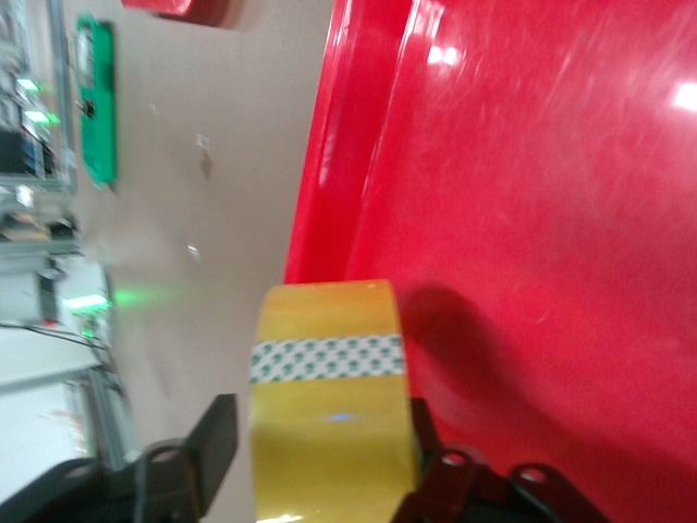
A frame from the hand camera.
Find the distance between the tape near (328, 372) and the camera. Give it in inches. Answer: 5.2 inches
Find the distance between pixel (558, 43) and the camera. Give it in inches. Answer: 5.8 inches
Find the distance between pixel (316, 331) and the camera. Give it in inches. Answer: 5.6 inches
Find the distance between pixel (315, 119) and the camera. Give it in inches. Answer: 8.5 inches
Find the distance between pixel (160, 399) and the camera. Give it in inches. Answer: 28.0 inches
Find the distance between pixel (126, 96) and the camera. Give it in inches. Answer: 28.7 inches
